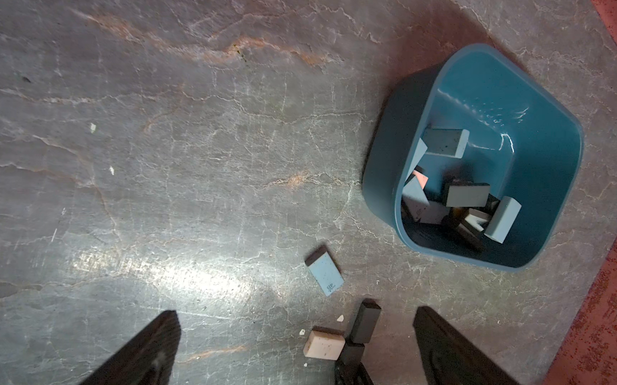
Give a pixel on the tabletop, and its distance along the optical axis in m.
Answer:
(186, 269), 0.205 m

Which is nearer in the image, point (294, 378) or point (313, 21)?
point (313, 21)

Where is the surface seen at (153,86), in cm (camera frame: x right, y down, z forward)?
(-11.2, -7.1, 16.5)

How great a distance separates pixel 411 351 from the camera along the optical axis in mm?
358

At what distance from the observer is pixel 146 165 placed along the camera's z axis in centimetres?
17.5

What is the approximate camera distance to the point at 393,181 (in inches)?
7.70

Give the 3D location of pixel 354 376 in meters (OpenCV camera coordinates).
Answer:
(0.056, 0.209, 0.304)

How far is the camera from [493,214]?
284 millimetres

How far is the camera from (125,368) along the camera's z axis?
0.066 m

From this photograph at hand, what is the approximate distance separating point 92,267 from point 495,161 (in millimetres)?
445

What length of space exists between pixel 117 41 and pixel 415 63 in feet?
0.840

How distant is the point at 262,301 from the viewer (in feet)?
0.793

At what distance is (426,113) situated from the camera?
7.17 inches

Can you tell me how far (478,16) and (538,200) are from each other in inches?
8.46

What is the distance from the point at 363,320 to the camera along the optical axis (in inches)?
11.49

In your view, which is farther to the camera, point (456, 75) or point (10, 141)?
point (456, 75)

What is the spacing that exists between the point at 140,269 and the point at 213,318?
0.078 m

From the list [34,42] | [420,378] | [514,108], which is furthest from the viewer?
[420,378]
